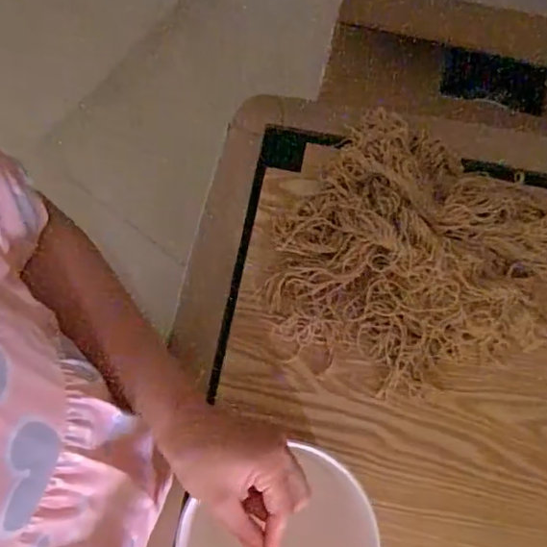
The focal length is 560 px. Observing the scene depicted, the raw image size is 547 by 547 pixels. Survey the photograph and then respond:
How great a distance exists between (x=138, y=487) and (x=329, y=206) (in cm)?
34.9

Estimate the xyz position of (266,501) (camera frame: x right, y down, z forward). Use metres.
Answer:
(-0.004, 0.151, 0.375)

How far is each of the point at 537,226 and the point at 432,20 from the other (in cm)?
25.5

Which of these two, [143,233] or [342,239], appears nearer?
[342,239]

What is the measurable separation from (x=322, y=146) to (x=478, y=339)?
0.953ft

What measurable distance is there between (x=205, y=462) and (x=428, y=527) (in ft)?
1.024

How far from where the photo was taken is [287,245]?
63.7cm

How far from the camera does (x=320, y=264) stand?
0.619m

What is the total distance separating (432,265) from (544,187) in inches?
7.85

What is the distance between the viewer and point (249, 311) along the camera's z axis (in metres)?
0.634

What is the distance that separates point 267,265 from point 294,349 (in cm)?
10.0

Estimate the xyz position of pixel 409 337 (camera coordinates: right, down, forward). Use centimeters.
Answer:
(14.7, 7.0, 59.8)

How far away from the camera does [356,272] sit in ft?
1.971

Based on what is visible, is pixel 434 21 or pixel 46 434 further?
pixel 434 21

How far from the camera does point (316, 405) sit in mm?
609

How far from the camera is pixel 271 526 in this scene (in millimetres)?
376

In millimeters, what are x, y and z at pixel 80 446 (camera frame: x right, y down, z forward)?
(-113, 101, 336)

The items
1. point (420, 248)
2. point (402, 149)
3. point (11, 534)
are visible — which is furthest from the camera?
point (402, 149)

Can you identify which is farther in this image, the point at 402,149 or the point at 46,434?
the point at 402,149

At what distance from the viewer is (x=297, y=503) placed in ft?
1.267

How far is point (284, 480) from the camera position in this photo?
38.3cm

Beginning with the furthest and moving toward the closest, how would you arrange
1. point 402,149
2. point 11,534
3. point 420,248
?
point 402,149
point 420,248
point 11,534

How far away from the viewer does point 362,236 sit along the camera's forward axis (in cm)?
59.5
